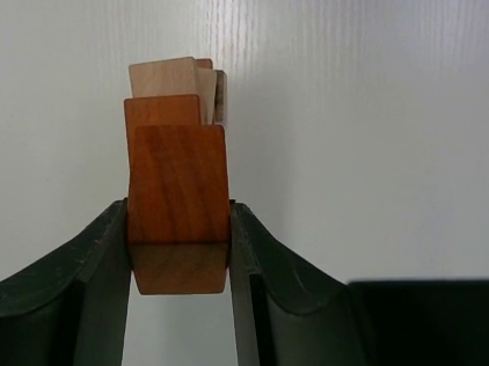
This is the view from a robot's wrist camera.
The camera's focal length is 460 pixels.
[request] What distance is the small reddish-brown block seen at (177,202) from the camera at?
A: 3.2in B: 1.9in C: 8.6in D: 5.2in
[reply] D
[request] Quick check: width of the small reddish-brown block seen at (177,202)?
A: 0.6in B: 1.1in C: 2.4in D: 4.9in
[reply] B
